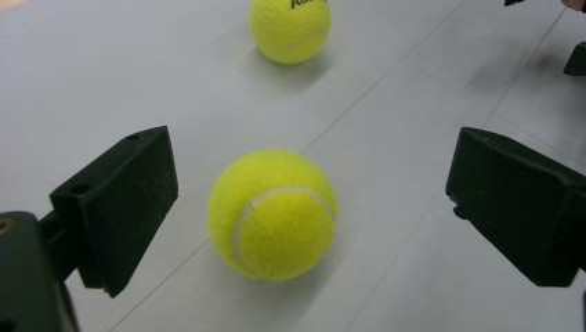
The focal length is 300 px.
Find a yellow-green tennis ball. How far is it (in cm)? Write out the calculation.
Location: (271, 204)
Edges: (264, 278), (279, 150)
Size in pixels = √((279 − 264)² + (278 − 150)²) = 129 px
Physical size ≈ 6.1 cm
Distance = focal length × physical size ÷ size in pixels = 300 × 6.1 ÷ 129 = 14.2 cm
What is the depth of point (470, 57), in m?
0.298
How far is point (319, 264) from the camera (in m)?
0.179
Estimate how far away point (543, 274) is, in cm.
6.8
